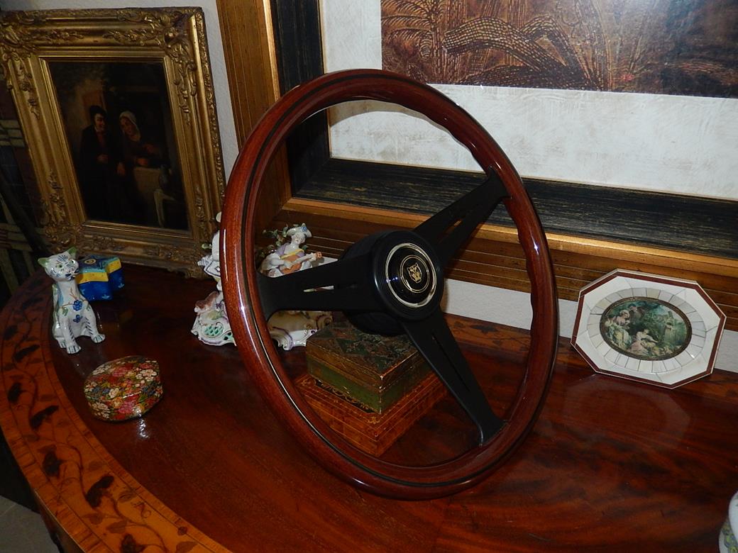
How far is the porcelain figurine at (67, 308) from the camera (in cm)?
66.3
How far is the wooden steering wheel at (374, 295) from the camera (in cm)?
51.2
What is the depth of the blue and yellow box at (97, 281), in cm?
78.6
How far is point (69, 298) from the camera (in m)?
0.633
